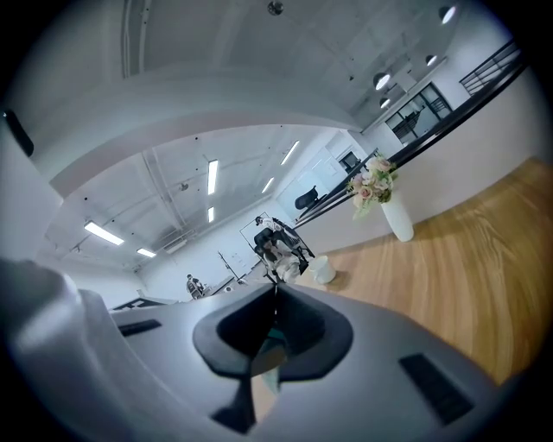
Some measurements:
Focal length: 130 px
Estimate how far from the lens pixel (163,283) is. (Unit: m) I'd estimate 3.68 m.
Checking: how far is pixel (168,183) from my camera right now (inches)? Somewhere near 106 in.
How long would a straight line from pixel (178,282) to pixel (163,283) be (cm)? They're about 62 cm apart.
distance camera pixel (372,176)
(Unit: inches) I'd say 13 in.
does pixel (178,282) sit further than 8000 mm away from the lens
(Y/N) N
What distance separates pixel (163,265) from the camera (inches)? About 154 in.
